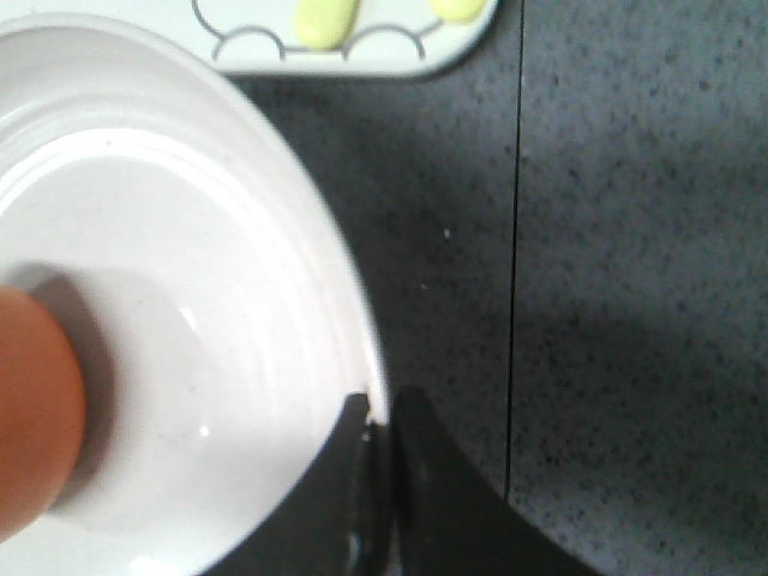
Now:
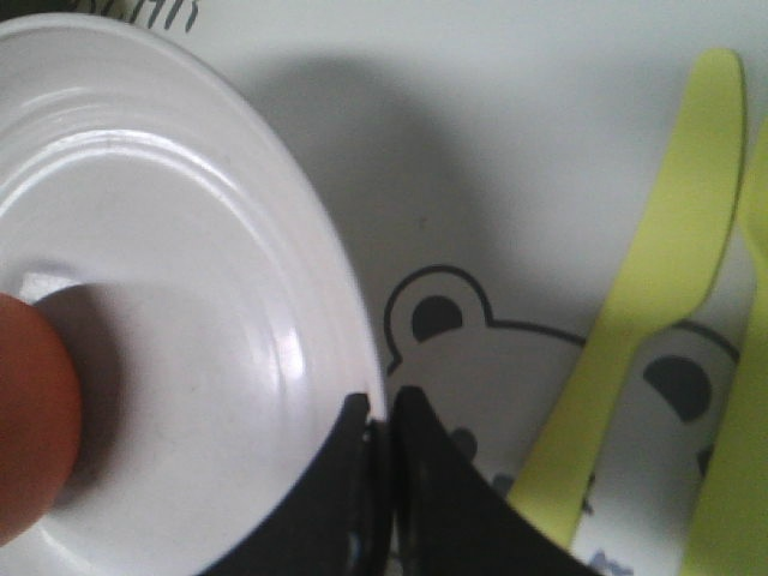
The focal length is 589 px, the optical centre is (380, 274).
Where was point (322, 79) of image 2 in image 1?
out of view
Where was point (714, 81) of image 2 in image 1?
out of view
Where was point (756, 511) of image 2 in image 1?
out of view
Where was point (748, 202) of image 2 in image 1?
out of view
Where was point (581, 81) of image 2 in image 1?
out of view
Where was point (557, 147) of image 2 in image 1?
out of view
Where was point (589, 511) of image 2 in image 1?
out of view
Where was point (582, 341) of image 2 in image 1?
out of view
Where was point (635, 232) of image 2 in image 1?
out of view
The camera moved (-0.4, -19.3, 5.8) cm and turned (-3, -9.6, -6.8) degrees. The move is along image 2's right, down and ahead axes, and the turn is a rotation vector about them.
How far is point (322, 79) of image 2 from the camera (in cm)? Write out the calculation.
In image 1: out of view, so can't triangulate
Depth by eye ≈ 21.9 cm
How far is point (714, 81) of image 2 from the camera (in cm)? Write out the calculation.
In image 1: out of view, so can't triangulate
Depth by eye ≈ 16.4 cm
